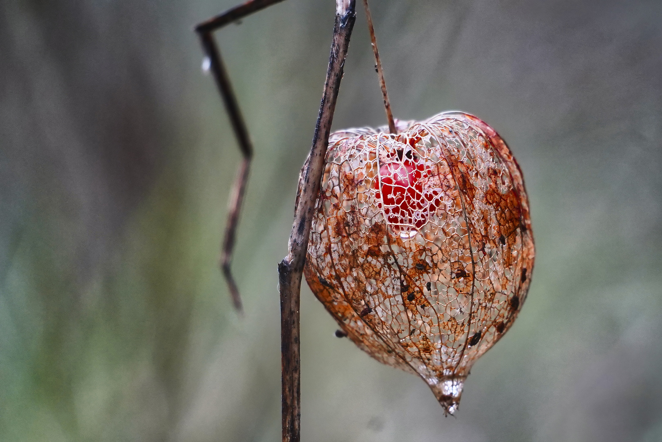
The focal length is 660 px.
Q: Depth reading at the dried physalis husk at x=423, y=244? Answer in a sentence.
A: Along the camera's viewing axis, the dried physalis husk at x=423, y=244 is 10.7 centimetres out.
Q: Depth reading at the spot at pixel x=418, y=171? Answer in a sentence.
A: Along the camera's viewing axis, the spot at pixel x=418, y=171 is 11.1 centimetres out.
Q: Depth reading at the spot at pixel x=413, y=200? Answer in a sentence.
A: Along the camera's viewing axis, the spot at pixel x=413, y=200 is 11.0 centimetres out.
